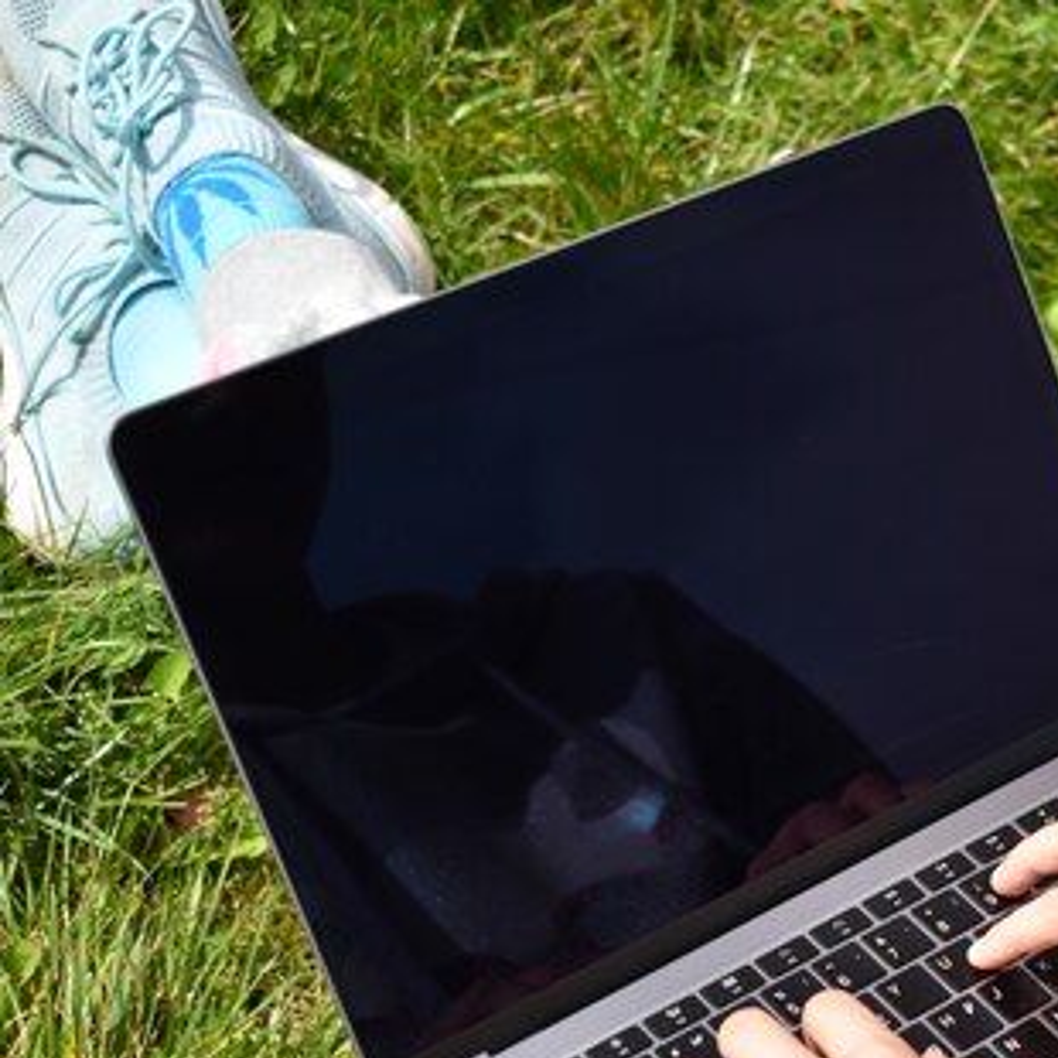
Distance of the spot at (x=517, y=656) from the lens? 1.32 meters
I need to know: is the laptop screen @ (x=636, y=571) over 0.7 meters from the camera? True or false? true
Which one is farther, camera-wise: the spot at (x=315, y=796) or the spot at (x=25, y=680)? the spot at (x=25, y=680)
Find the distance between the laptop keyboard and the camera. 1.35 meters
